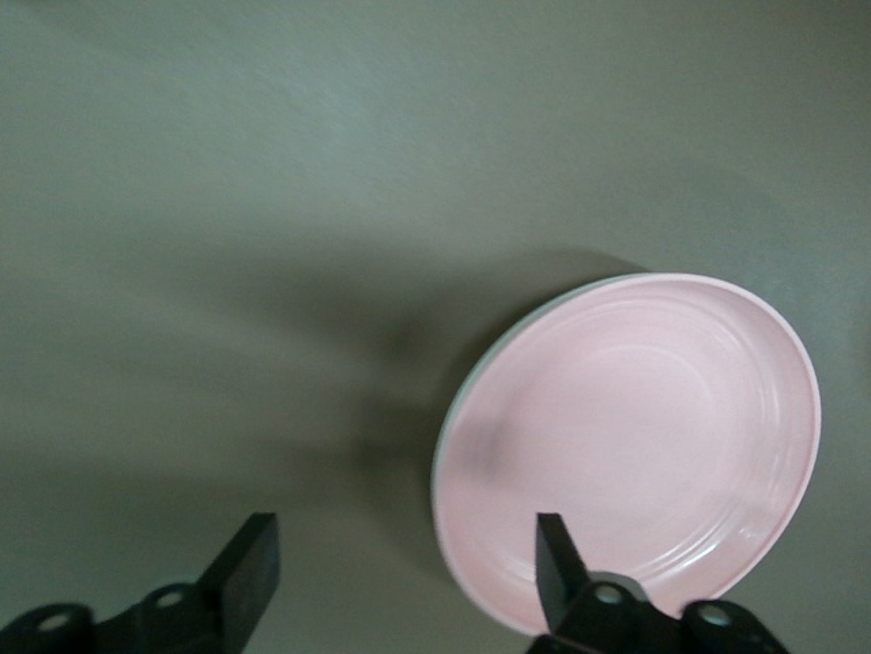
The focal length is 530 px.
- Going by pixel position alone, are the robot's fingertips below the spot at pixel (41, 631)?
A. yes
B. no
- B.
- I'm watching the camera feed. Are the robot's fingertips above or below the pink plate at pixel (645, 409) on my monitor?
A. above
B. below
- B.
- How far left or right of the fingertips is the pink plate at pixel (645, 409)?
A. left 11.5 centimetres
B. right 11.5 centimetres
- B.
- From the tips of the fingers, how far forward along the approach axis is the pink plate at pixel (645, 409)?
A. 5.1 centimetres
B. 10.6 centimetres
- B.
